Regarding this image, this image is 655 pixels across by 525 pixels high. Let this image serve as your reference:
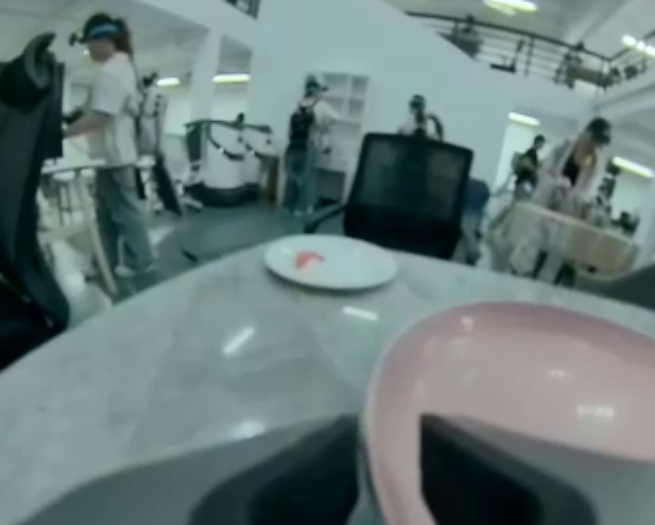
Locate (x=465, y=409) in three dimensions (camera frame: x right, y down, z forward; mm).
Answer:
(69, 77, 130)

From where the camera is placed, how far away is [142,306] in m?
0.24

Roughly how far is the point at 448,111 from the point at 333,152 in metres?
1.56

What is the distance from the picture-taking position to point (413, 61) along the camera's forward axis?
124.50 inches

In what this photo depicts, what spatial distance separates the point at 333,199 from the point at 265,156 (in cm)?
106.0

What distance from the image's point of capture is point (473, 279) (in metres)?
0.35

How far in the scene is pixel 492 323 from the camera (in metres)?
0.17

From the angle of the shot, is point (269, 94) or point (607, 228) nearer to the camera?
point (607, 228)

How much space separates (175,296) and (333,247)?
19.3cm

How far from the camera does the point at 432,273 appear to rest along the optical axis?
35.3 cm

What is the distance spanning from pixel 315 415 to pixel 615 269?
1.92 meters

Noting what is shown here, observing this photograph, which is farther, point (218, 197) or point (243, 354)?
point (218, 197)

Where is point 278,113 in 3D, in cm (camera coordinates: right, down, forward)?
(-70.4, -200.8, 379.5)

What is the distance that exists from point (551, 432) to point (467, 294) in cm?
19.8

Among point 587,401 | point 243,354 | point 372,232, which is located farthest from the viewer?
point 372,232

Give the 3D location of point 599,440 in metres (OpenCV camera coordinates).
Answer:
(0.158, 0.109, 0.111)

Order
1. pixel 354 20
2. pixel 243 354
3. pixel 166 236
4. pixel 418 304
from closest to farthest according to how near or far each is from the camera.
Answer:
pixel 243 354, pixel 418 304, pixel 166 236, pixel 354 20

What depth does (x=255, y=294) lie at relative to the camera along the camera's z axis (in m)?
0.28

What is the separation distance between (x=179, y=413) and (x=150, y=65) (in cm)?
580.4

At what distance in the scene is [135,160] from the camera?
1.49 m

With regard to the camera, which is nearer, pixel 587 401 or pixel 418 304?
pixel 587 401

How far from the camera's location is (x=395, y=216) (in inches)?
43.44

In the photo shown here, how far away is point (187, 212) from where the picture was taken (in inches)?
123.05
